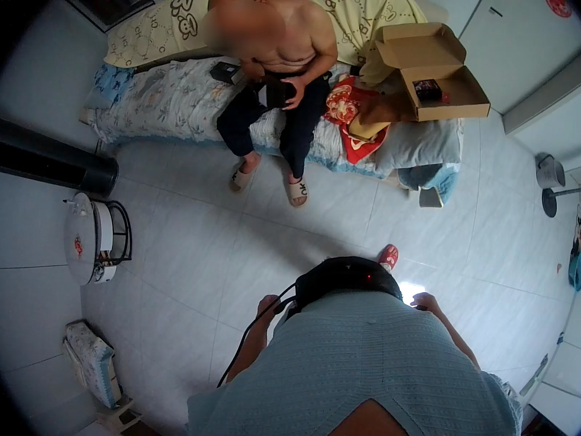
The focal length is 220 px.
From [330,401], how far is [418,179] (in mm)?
977

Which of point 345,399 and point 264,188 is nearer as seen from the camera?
point 345,399

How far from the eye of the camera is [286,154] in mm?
1053

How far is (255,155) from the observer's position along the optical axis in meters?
1.347

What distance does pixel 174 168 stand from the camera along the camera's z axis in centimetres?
156.2

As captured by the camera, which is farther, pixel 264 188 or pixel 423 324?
pixel 264 188

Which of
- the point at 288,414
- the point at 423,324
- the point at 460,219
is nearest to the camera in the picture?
the point at 288,414

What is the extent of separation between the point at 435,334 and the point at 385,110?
915 mm

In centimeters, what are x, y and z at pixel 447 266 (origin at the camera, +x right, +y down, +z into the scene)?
(104.7, 32.2, 120.0)

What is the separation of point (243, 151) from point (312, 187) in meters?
0.470

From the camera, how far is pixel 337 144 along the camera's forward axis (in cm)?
98.5

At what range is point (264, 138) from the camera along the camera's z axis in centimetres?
112.4

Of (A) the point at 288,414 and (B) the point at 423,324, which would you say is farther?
(B) the point at 423,324

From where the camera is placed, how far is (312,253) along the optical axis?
1.381 m

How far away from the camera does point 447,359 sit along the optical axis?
0.596 feet

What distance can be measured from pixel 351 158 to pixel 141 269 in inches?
72.87

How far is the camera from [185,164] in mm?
1536

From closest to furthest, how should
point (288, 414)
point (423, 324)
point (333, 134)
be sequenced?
point (288, 414), point (423, 324), point (333, 134)

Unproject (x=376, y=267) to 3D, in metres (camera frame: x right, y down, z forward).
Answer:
(0.202, 0.117, 0.491)

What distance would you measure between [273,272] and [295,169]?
67.9cm

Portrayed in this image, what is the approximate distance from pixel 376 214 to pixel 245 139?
0.879m

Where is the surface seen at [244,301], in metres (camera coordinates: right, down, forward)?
(-0.321, 0.566, 1.426)

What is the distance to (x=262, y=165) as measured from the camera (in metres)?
1.435
